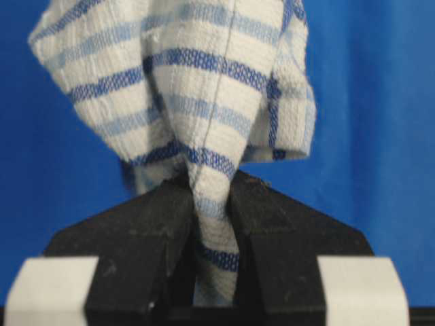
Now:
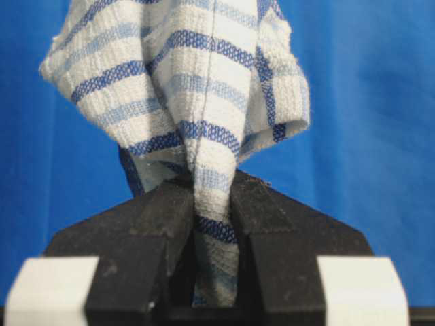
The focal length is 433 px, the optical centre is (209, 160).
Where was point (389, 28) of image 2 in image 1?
out of view
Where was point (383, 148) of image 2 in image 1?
out of view
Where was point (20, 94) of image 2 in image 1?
out of view
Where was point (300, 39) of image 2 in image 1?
out of view
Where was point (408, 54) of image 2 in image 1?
out of view
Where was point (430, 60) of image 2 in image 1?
out of view
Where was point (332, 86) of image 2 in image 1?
out of view
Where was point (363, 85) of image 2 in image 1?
out of view
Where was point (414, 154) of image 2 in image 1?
out of view
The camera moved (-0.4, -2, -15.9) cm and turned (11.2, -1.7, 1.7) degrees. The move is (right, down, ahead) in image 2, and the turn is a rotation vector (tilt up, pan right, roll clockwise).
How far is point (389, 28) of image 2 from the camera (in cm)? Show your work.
In image 1: out of view, so can't triangulate
Estimated depth ≈ 52.5 cm
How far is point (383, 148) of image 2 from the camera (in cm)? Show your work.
In image 1: out of view, so can't triangulate
Estimated depth ≈ 49.3 cm
